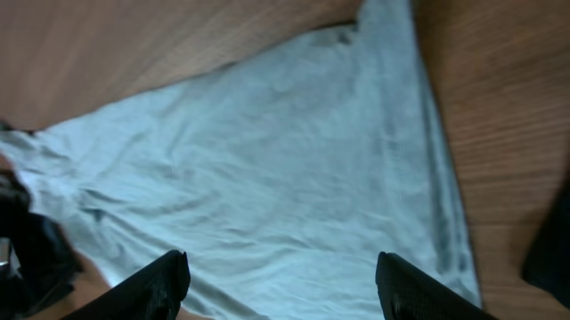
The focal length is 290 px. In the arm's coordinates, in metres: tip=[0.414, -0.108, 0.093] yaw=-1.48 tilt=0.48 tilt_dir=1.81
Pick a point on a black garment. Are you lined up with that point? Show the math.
Black garment: pixel (547, 263)
Where the gripper would land: (361, 145)
Error right in the picture ≈ 0.100 m
Error up in the picture ≈ -0.037 m
Picture right, in the arm's axes = (cos(yaw), sin(yaw)) = (cos(-1.48), sin(-1.48)) = (0.091, -0.996)
Picture up, in the arm's axes = (-sin(yaw), cos(yaw)) = (0.996, 0.091)
Move = error right × picture right + error up × picture up = 0.100 × (0.091, -0.996) + (-0.037) × (0.996, 0.091) = (-0.028, -0.103) m
New position = tip + move = (0.414, -0.108) + (-0.028, -0.103) = (0.386, -0.211) m
Length of the move = √((-0.028)² + (-0.103)²) = 0.107 m
Lined up (within 0.02 m)? 0.107 ≥ 0.02, so no
